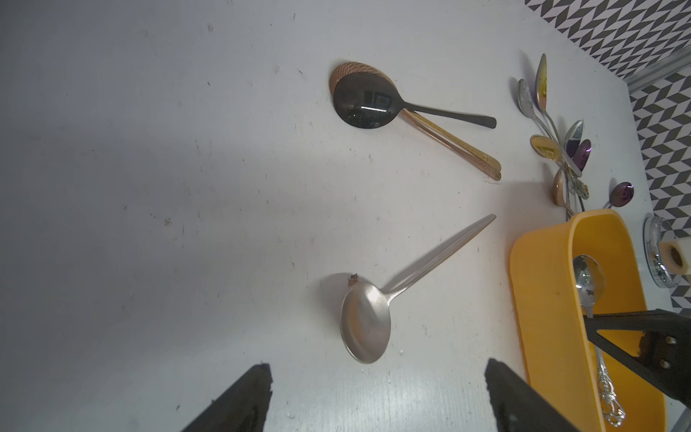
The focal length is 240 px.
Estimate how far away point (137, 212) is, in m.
0.14
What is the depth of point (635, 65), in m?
0.56
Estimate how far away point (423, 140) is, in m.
0.25
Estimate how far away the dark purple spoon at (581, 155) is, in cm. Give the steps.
Actual size ≈ 4.3 cm
Opposite edges: (576, 165), (590, 141)
Size in pixels = √((590 - 576)² + (165 - 141)²) = 28 px
Distance = focal length · actual size / size in pixels = 240 · 4.3 / 28 = 36.9 cm
